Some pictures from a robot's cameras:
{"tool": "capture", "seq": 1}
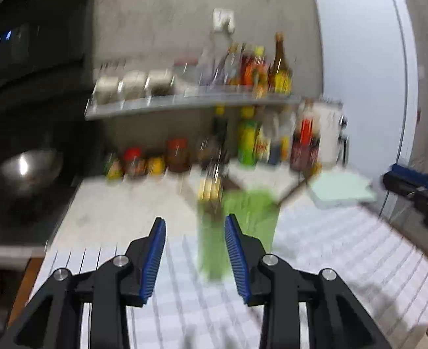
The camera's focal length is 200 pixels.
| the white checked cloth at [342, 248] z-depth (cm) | 38.1 |
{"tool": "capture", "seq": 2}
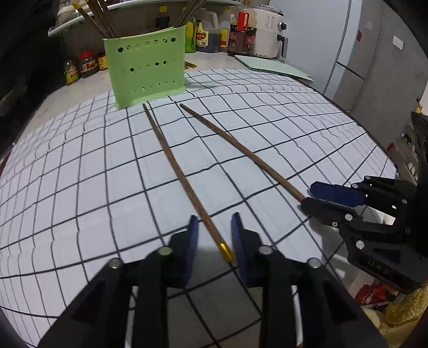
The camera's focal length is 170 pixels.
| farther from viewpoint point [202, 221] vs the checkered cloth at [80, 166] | checkered cloth at [80, 166] |
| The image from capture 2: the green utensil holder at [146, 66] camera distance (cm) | 20.4 |
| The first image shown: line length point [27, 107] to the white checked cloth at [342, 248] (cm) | 108.7 |
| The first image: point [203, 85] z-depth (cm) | 64.8 |
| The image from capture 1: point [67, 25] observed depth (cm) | 40.9 |
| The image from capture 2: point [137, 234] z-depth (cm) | 11.8 |
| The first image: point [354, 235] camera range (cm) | 41.6 |
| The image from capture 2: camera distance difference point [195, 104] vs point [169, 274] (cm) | 17.9 |
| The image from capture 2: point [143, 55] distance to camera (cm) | 18.5 |
